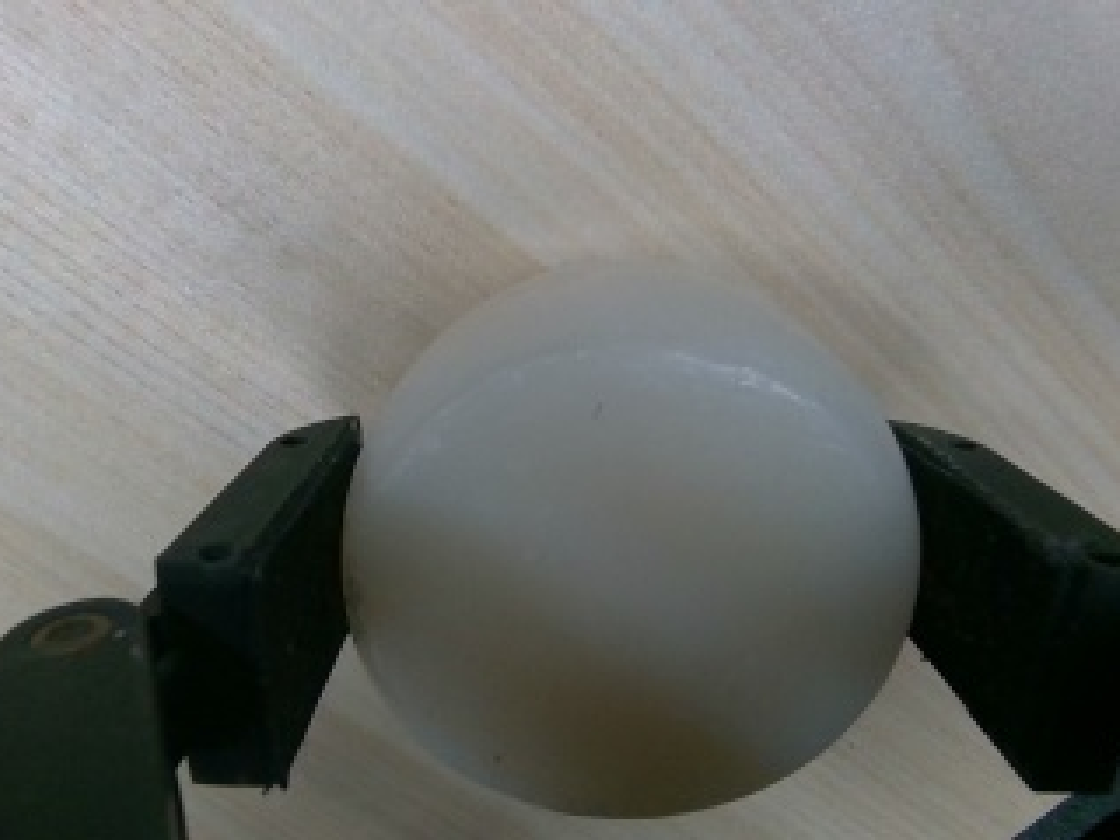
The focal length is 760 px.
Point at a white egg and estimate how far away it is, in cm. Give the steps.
Location: (635, 530)
Endpoints: (348, 540), (918, 540)
Apparent size = 918 - 348 = 570 px
Real size ~ 5.8 cm
Distance from the camera = focal length * real size / apparent size = 760 * 5.8 / 570 = 7.7 cm
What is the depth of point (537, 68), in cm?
9.6
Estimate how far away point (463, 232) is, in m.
0.103
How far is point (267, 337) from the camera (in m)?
0.108
